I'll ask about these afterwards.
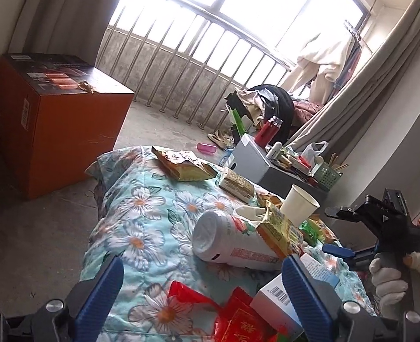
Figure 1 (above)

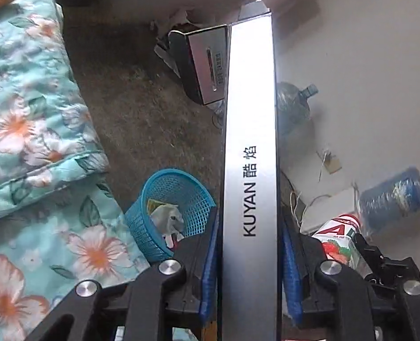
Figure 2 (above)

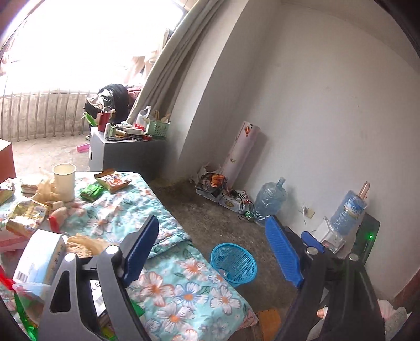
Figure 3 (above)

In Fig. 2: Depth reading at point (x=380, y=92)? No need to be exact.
1.2 m or so.
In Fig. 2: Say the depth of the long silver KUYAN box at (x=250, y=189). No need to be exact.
That's 0.1 m.
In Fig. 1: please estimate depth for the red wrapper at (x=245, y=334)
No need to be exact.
0.2 m.
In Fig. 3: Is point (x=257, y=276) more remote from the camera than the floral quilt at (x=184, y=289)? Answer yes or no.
Yes.
